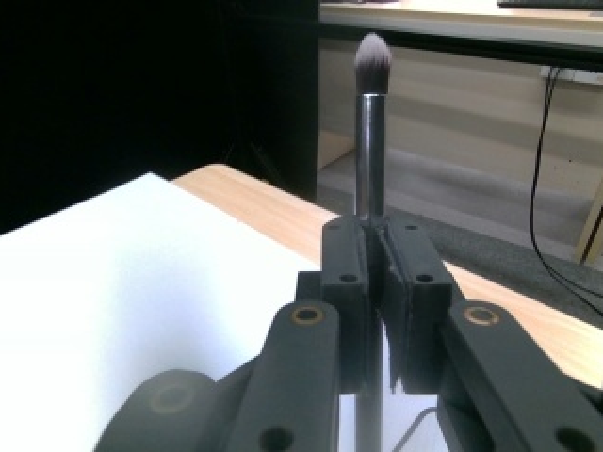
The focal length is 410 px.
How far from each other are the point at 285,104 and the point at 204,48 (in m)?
0.300

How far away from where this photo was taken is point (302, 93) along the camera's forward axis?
4.041 feet

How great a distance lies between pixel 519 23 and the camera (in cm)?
101.2

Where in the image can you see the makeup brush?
(370, 142)

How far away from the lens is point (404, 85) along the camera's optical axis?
136.3 cm

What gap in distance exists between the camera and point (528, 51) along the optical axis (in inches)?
29.81

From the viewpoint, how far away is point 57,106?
0.802 m

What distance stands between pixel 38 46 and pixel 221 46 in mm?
391

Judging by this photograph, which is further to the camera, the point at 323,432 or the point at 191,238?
the point at 191,238

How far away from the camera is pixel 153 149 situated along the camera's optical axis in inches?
37.99

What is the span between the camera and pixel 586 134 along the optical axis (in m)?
1.074

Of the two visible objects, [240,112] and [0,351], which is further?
[240,112]

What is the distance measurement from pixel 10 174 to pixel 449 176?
1372 mm

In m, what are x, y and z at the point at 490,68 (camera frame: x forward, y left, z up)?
(1.151, -0.555, 0.461)

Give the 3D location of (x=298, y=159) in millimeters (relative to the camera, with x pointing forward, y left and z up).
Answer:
(1352, 6, 220)

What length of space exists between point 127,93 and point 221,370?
762mm

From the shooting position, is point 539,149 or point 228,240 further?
point 539,149

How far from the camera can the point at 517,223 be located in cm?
147.0
